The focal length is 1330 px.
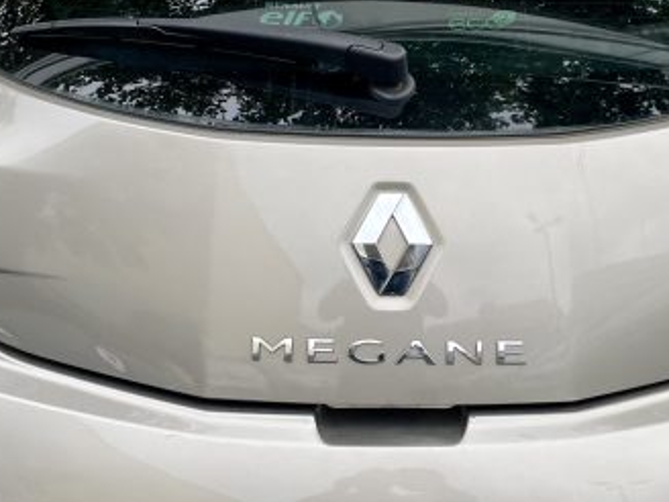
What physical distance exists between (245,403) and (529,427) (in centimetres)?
34

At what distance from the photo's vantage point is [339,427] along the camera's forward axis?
1587 mm

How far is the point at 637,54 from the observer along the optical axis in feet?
5.62

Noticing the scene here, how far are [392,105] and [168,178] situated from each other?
29cm

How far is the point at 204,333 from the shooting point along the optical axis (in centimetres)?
158

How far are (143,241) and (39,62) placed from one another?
32 centimetres

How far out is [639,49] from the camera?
67.7 inches

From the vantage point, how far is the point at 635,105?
1641mm

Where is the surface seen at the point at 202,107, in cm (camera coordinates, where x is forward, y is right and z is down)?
(164, -16, -18)

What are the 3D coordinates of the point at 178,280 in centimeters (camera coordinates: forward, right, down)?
(159, -18, 3)

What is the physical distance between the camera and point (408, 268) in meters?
1.55

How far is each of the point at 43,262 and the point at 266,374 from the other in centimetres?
31

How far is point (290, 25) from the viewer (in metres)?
1.71

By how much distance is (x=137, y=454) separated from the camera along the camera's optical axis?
5.13ft

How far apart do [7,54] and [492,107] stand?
0.66 meters

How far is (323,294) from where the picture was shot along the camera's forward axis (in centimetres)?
156

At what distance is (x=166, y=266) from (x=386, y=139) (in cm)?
30

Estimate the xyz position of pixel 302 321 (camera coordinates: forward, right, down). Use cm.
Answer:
(157, -4, 8)
